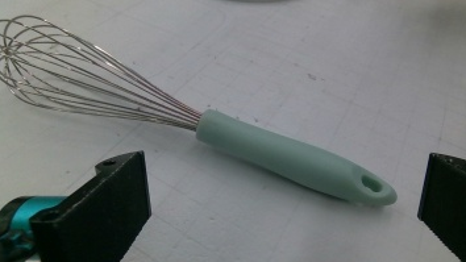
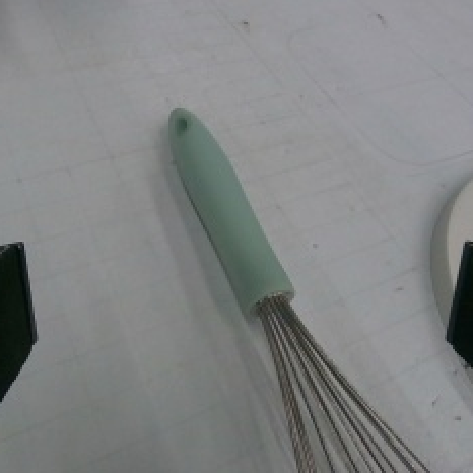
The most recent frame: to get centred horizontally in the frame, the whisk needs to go left.
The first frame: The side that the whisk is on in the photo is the left.
